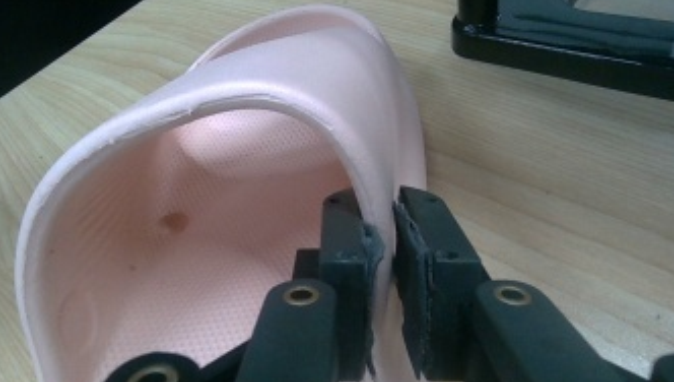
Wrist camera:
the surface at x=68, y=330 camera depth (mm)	91
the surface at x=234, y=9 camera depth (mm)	293
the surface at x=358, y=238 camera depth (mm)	81
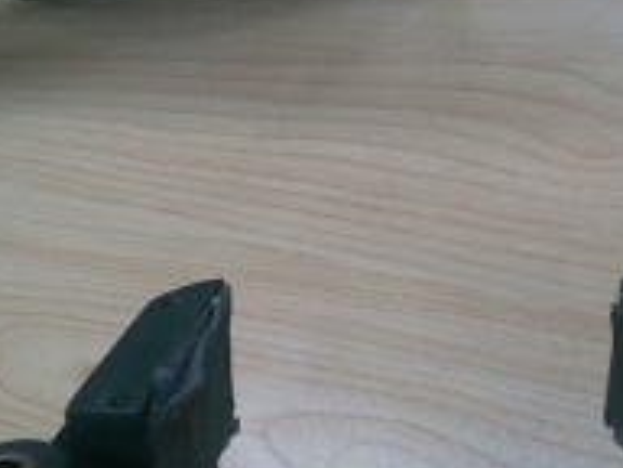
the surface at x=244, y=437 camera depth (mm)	152
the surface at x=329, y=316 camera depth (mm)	168
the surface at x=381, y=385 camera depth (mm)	149
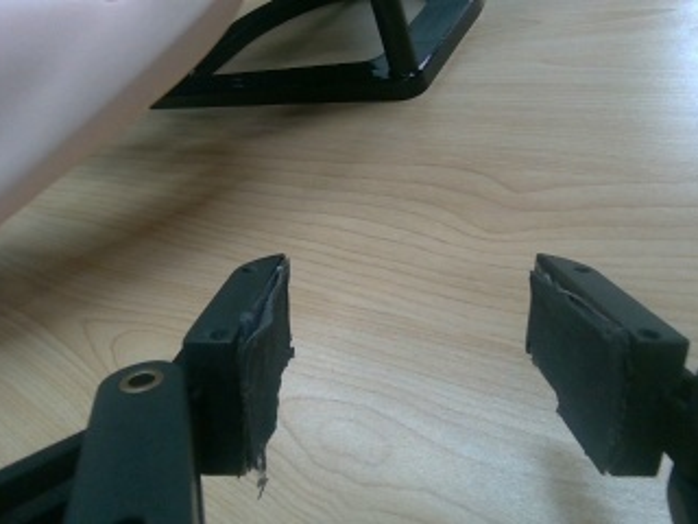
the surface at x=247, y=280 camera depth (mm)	90
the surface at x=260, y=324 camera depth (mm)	80
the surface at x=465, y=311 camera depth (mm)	166
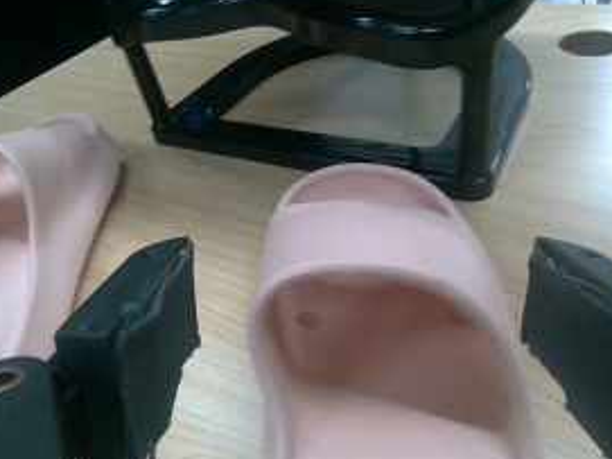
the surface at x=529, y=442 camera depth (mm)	163
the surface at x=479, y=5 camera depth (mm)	218
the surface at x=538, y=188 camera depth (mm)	280
